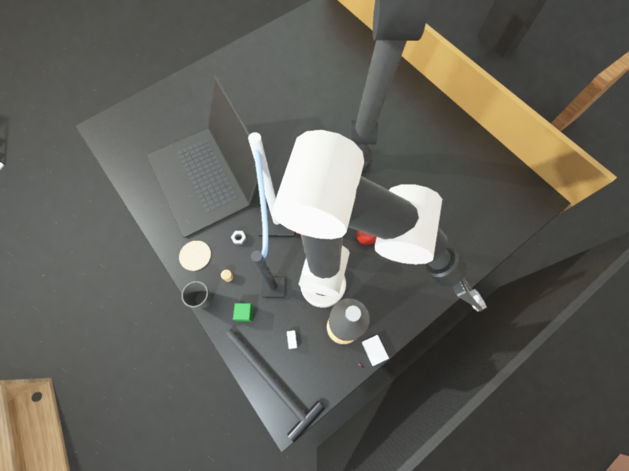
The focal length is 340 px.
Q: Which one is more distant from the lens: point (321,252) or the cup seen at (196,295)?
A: cup seen at (196,295)
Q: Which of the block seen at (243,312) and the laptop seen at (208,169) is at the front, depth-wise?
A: block
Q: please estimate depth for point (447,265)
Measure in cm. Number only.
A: 64.9
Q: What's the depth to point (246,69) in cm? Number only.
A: 131.7
